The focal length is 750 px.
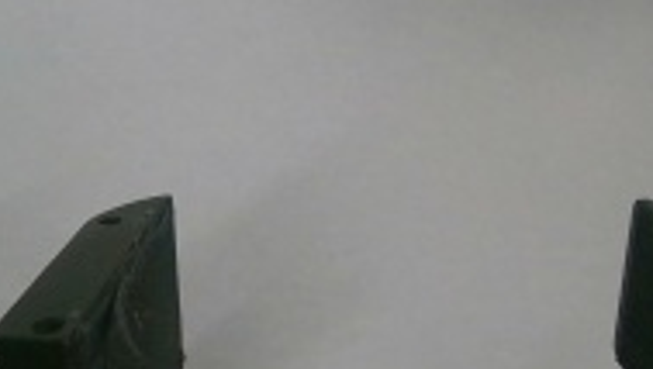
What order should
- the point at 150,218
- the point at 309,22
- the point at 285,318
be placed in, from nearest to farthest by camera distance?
1. the point at 150,218
2. the point at 285,318
3. the point at 309,22

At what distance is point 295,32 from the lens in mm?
190

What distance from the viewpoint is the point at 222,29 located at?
0.596 ft

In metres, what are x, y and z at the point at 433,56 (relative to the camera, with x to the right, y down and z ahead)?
(0.029, -0.034, 0.204)

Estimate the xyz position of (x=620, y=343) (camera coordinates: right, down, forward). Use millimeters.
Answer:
(45, 24, 113)

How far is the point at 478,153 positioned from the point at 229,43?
0.068 metres

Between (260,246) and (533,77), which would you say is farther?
(533,77)

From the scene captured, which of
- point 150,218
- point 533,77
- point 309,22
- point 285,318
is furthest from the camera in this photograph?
point 533,77

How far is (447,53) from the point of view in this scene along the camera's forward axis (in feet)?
0.678

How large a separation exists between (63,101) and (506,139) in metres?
0.111

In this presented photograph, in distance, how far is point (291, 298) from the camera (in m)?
0.152

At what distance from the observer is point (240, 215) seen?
158 mm

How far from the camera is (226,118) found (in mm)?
169

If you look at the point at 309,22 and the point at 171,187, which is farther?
the point at 309,22

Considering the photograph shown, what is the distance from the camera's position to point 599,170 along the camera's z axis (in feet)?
0.679

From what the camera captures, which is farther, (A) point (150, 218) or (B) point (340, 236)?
(B) point (340, 236)

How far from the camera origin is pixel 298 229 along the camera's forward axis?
0.162 m

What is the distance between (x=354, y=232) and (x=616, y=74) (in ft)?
0.375

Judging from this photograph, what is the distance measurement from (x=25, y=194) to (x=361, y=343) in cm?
7.2

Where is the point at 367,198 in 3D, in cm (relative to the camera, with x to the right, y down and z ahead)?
(0.9, 0.3, 17.2)

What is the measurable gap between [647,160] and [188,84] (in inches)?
5.25

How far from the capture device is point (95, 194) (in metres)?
0.148

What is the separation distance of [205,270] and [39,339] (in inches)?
3.17
